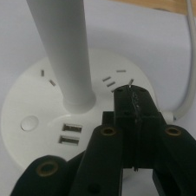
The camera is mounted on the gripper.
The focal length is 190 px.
(1) If I'm looking through this camera, how far away is the round button at 30,123? Round it.
Solution: Approximately 5 in.
(2) How distant is the stem at 62,44 from the round button at 30,123? Round it.
Solution: Approximately 3 in.
